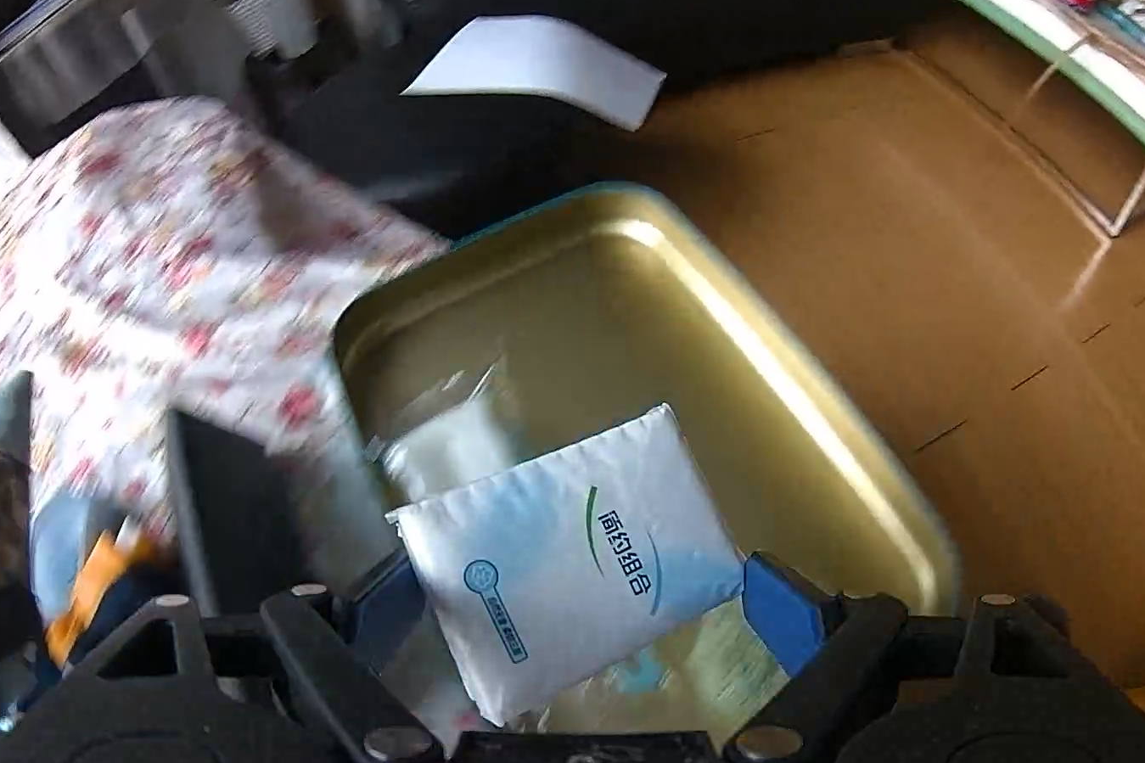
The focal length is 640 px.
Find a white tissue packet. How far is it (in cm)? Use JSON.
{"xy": [554, 565], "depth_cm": 12.9}
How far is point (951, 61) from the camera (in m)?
1.00
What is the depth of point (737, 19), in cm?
84.6
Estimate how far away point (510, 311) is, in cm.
33.6
